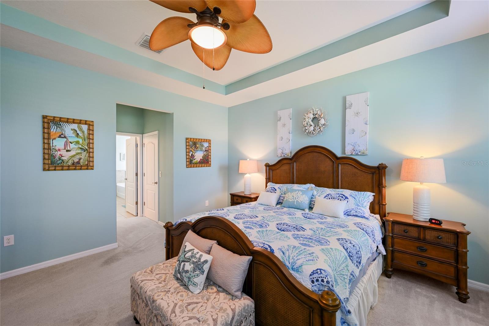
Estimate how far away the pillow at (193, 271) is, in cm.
160.2
